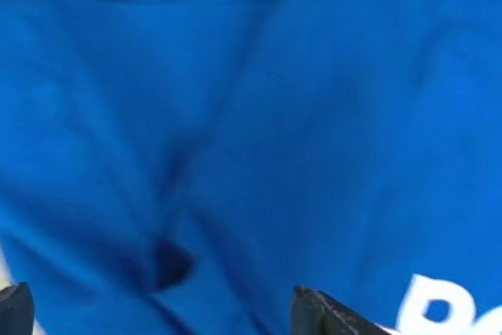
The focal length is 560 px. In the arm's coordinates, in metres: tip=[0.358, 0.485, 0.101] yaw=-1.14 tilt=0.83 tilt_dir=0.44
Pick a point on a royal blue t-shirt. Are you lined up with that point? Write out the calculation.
Royal blue t-shirt: at (375, 119)
Spot straight below the gripper: (165, 276)
Error right in the picture ≈ 0.079 m
Error up in the picture ≈ 0.059 m
Picture right, in the arm's axes = (cos(yaw), sin(yaw)) = (cos(-1.14), sin(-1.14)) = (0.418, -0.909)
Picture up, in the arm's axes = (-sin(yaw), cos(yaw)) = (0.909, 0.418)
Move = error right · picture right + error up · picture up = 0.079 · (0.418, -0.909) + 0.059 · (0.909, 0.418) = (0.087, -0.047) m
Goal = tip + move = (0.358, 0.485) + (0.087, -0.047) = (0.445, 0.438) m
Length of the move = √(0.087² + (-0.047)²) = 0.099 m
Lined up (within 0.02 m)? 0.099 ≥ 0.02, so no
